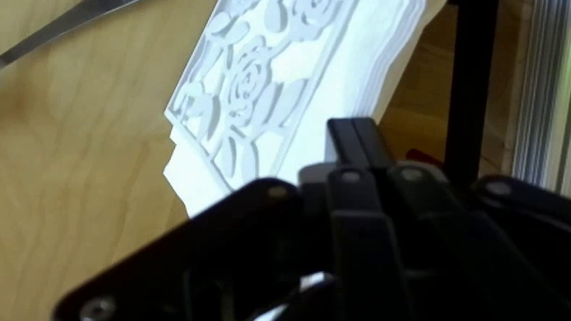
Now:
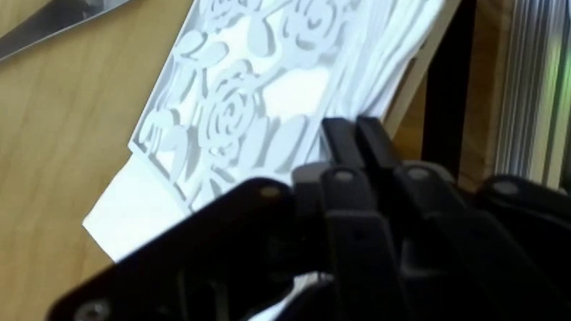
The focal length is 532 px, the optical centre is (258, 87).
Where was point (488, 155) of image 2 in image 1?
[508, 140]
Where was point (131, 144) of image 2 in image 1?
[167, 111]
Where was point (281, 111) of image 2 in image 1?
[286, 77]
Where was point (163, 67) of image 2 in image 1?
[196, 44]
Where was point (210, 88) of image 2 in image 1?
[233, 61]
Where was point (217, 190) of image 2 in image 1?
[234, 148]
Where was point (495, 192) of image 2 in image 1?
on the gripper
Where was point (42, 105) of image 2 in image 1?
[93, 76]
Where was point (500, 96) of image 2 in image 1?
[521, 83]
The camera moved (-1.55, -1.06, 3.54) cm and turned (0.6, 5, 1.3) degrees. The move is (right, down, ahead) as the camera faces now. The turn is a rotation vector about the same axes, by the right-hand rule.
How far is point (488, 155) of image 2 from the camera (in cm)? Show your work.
Same point in image 1: (508, 140)
Lens distortion: small
Corrected for the turn = (508, 140) rotated by (-0.6, -5, -1.3) degrees = (455, 139)
Parallax in x = 455 - 488 = -33 px
Pixels from centre = 455 - 258 = 197 px
Depth = (focal length * move right - pixels from centre * move ahead) / parallax = (532 * (-1.55) - 197 * 3.54) / (-33) = (-824.6 - 697.38) / (-33) = -1521.98 / (-33) = 46.1 cm
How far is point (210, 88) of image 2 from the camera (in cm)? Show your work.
Same point in image 1: (233, 61)
Lens distortion: small
Corrected for the turn = (233, 61) rotated by (-0.6, -5, -1.3) degrees = (186, 68)
Parallax in x = 186 - 210 = -24 px
Pixels from centre = 186 - 258 = -72 px
Depth = (focal length * move right - pixels from centre * move ahead) / parallax = (532 * (-1.55) - (-72) * 3.54) / (-24) = (-824.6 - (-254.88)) / (-24) = -569.72 / (-24) = 23.7 cm
